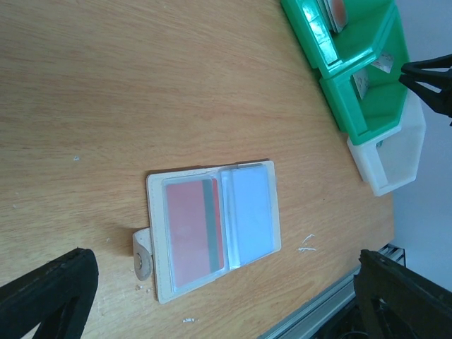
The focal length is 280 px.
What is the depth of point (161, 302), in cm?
21.8
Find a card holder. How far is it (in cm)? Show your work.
Pixel: (214, 215)
Edge pixels: (208, 168), (221, 275)
Span in the image = sqrt((221 - 208)**2 + (275 - 168)**2) = 108 px
Actual span ~ 10.1 cm
Depth = focal length * actual span / span in the image = 280 * 10.1 / 108 = 26.2 cm
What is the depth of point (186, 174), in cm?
23.7
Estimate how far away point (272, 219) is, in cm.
30.6
